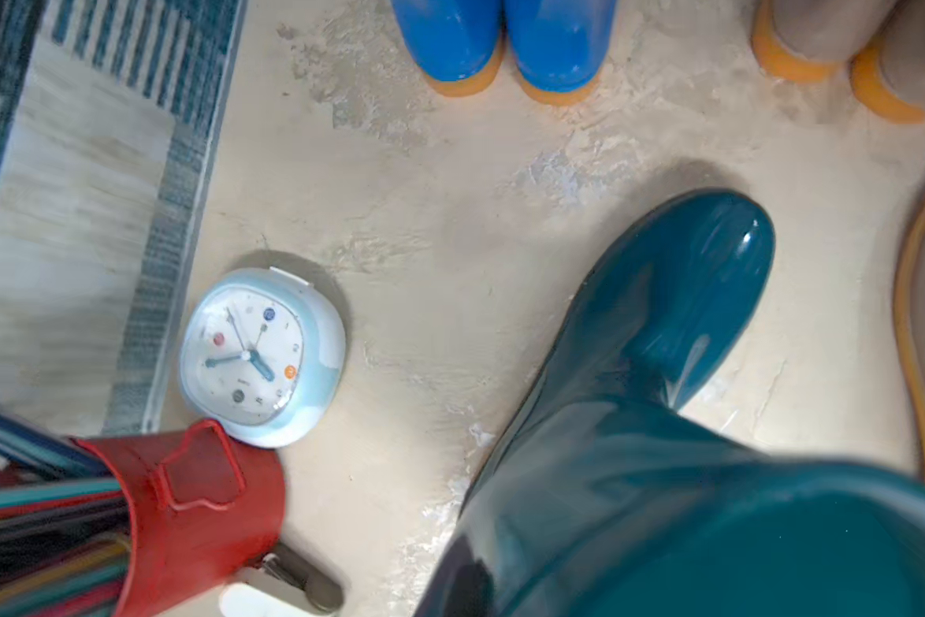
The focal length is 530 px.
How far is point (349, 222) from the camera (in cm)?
36.5
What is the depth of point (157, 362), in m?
0.384
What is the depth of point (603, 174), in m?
0.341
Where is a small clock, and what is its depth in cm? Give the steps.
Location: (264, 337)
Edges: (190, 319), (334, 391)
Apparent size = √((334 - 190)² + (391 - 319)²) = 161 px
True size ≈ 10.1 cm
Distance from the camera = focal length · true size / apparent size = 530 · 10.1 / 161 = 33.2 cm
